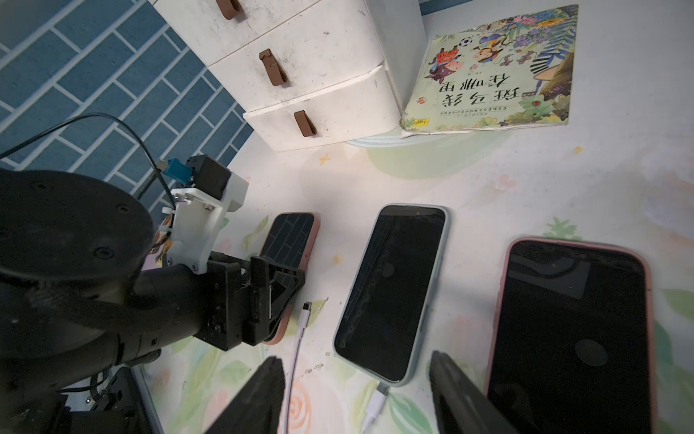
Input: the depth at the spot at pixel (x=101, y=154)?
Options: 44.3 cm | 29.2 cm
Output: 44.3 cm
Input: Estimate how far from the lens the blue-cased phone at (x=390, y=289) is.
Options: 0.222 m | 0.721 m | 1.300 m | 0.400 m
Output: 0.222 m
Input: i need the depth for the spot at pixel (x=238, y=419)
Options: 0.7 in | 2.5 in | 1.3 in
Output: 2.5 in
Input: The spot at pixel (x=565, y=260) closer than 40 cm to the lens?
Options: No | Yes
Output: Yes
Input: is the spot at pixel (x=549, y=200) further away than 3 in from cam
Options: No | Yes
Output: Yes
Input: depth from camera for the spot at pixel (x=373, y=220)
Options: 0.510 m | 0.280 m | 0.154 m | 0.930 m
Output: 0.280 m
